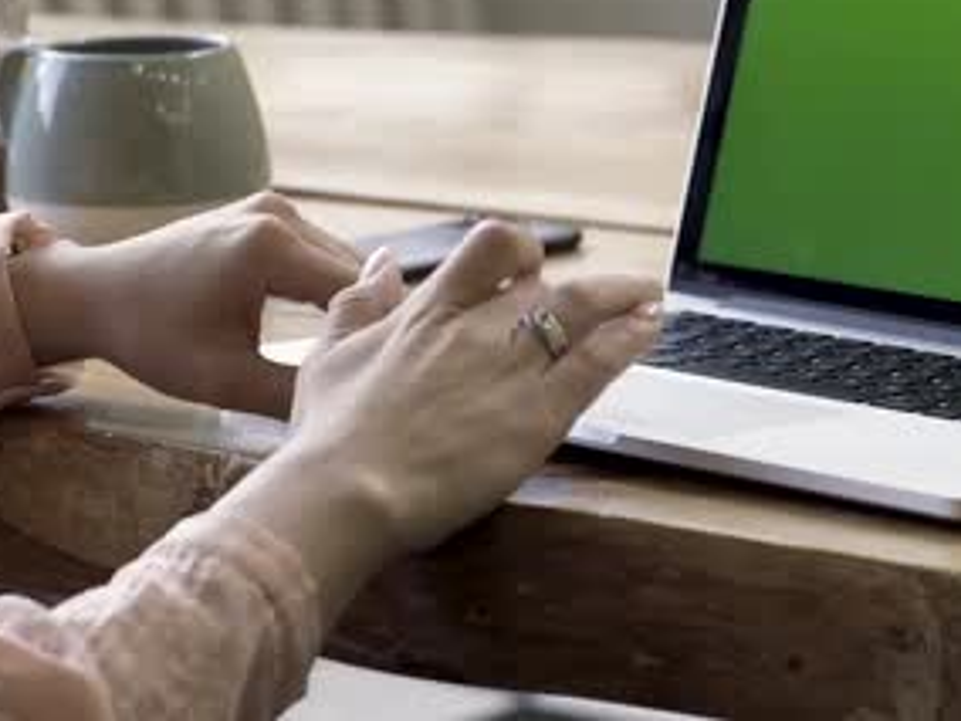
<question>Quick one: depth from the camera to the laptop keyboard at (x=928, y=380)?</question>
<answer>approximately 176.8 centimeters</answer>
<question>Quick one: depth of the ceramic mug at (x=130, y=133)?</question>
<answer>approximately 197.3 centimeters</answer>
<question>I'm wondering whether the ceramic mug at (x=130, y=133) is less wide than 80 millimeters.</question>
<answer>no</answer>
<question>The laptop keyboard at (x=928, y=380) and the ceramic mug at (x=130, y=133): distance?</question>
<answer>approximately 37.3 centimeters</answer>
